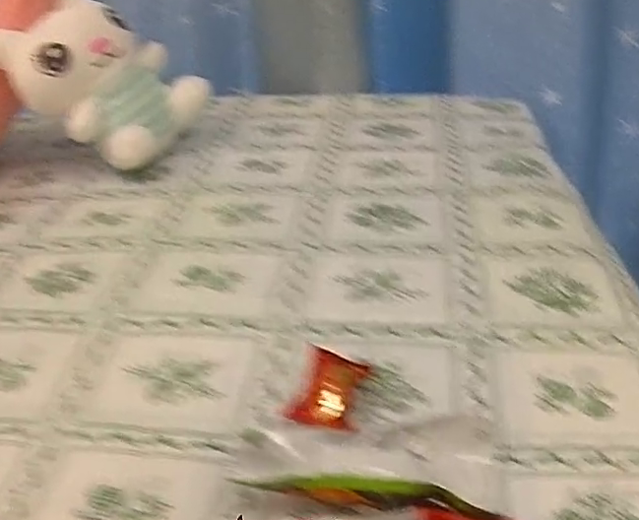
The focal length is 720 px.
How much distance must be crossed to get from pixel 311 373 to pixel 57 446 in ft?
0.42

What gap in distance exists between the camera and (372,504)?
0.28 m

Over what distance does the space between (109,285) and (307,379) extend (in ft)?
0.51

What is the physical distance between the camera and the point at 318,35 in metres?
0.74

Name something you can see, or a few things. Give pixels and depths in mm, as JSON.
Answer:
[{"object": "tabletop", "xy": [198, 254], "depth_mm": 469}]

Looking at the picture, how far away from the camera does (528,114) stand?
2.292ft

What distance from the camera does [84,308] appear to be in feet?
1.39

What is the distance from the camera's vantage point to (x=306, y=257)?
0.46m

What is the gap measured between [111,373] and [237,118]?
0.38 m

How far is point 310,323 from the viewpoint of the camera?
40.3 centimetres

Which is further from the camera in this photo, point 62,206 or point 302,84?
point 302,84

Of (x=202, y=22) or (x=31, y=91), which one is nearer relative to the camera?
(x=31, y=91)

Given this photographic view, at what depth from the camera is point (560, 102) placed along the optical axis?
762 millimetres

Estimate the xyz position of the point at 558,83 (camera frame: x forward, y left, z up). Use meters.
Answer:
(0.753, -0.256, 0.197)

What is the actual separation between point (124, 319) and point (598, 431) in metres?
0.26

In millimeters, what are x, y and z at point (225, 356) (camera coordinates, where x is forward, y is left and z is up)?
(381, 49, -50)

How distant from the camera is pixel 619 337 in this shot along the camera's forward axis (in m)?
0.38

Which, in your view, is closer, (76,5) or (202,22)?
(76,5)
